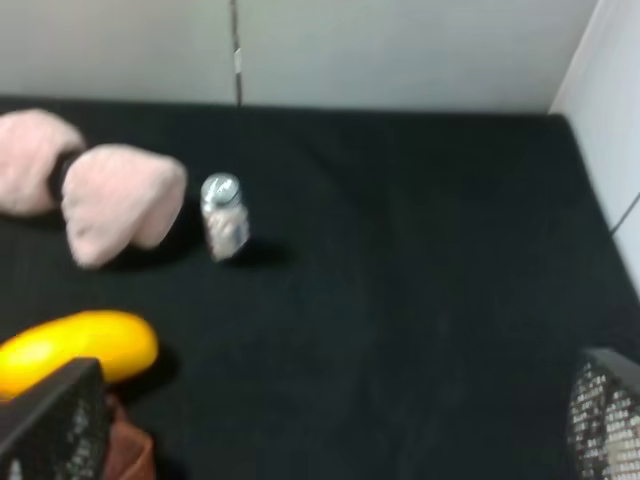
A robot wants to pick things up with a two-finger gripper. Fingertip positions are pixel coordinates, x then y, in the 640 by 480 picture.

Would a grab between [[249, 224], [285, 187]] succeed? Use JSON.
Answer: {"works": false, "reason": "misses"}

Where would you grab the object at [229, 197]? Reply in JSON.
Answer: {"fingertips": [[190, 214], [255, 209]]}

